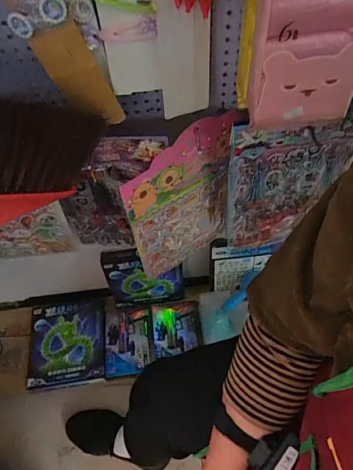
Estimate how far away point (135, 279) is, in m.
0.93
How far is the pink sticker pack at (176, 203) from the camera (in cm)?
61.0
